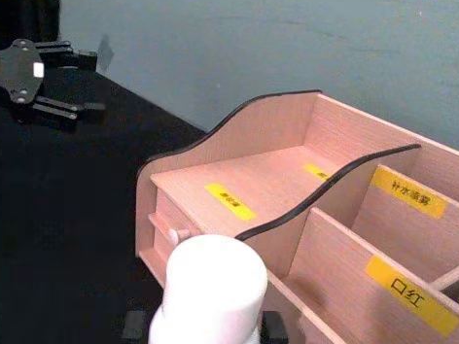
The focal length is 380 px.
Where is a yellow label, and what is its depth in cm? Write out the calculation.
Location: (418, 301)
Opposite edges: (403, 305), (418, 286)
Size in pixels = sqrt((418 - 403)^2 + (305 - 286)^2) = 24 px
Physical size: about 1.3 cm
Distance from the camera = focal length * physical size / size in pixels = 380 * 1.3 / 24 = 20.6 cm
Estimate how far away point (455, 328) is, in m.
0.182
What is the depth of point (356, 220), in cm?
28.8
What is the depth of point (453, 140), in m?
0.344
